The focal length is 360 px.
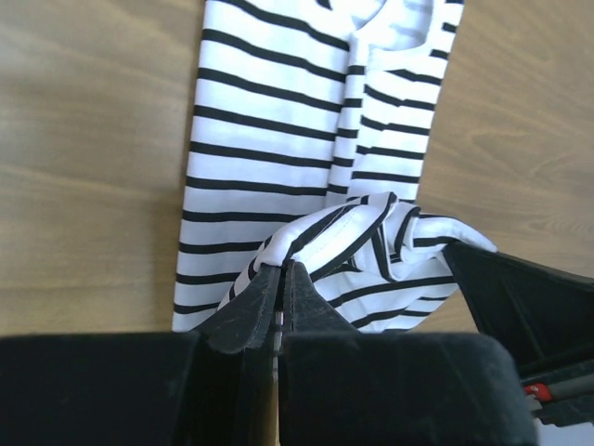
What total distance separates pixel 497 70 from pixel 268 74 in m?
0.228

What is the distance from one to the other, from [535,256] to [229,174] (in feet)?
1.404

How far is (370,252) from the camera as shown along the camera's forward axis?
0.695ft

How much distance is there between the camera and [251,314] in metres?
0.089

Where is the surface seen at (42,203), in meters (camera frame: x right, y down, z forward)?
(-0.123, -0.012, 0.171)

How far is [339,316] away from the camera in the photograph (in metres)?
0.088

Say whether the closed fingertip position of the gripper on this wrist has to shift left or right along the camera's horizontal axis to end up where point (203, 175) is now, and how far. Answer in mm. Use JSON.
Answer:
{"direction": "left", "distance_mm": 47}

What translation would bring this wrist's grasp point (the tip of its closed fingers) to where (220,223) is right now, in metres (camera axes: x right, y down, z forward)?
(-0.041, -0.019, 0.064)

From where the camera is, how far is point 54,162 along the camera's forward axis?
16.9 cm

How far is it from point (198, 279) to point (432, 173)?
0.699 ft

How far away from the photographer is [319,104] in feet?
0.744

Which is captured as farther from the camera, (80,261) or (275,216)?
(275,216)

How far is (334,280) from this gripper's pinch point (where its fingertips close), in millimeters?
84

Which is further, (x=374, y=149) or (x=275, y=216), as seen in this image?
(x=374, y=149)

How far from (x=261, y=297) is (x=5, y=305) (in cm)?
15.2

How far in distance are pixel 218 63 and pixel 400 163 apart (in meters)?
0.152

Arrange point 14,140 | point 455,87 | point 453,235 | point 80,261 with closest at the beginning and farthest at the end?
point 14,140, point 80,261, point 453,235, point 455,87

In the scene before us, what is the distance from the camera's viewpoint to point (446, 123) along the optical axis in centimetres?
30.2

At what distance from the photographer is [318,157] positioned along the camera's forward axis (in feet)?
0.778

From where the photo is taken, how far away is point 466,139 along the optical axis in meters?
0.322

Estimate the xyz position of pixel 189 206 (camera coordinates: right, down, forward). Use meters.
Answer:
(-0.061, -0.012, 0.202)

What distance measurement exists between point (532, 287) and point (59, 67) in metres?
0.255

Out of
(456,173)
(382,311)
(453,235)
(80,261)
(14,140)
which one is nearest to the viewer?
(14,140)

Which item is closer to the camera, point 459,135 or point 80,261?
point 80,261

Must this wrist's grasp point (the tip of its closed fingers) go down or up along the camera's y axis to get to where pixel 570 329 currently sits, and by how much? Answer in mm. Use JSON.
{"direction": "down", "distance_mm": 34}

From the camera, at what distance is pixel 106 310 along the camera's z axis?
20.0cm

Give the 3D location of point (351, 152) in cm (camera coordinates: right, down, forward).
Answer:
(3.4, -4.9, 23.8)
